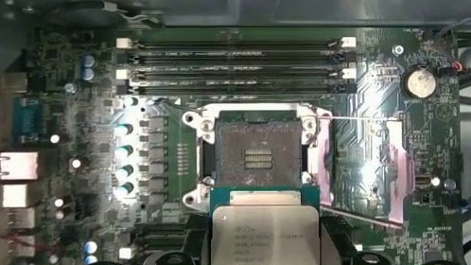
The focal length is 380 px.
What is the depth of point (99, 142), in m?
0.26
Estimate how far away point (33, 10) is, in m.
0.21
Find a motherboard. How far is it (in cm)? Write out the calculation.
Position in the image: (137, 124)
Edge pixels: (1, 160), (458, 140)
Size in pixels = sqrt((458 - 1)**2 + (160 - 140)**2) = 457 px
Real size ~ 30.3 cm
Distance = focal length * real size / size in pixels = 380 * 30.3 / 457 = 25.2 cm
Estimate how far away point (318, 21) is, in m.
0.25
